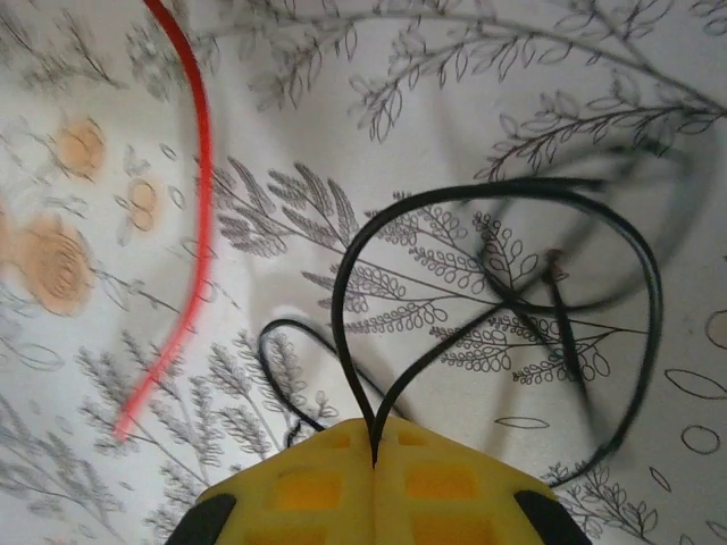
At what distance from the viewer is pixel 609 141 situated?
0.085 meters

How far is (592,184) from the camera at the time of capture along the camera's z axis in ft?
0.285

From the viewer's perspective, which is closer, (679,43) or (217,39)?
(679,43)

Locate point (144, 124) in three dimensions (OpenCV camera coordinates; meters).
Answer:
(-0.060, -0.040, 0.118)

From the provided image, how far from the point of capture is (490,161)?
9.2cm

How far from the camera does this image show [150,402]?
0.426 feet

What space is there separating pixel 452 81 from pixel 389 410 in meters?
0.075

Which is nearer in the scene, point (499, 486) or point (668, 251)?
point (499, 486)

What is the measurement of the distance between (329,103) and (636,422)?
9.5 centimetres

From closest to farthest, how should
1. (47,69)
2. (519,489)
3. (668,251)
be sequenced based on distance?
(519,489), (668,251), (47,69)

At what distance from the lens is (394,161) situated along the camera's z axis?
0.323 ft

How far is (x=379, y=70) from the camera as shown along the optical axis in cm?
9.7

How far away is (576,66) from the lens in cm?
8.5

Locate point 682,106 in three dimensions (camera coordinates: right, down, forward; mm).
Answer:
(58, -31, 81)

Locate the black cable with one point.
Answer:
(656, 290)

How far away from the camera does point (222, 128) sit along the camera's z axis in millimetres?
111

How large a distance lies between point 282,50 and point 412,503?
3.86 inches

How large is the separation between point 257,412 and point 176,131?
77 millimetres
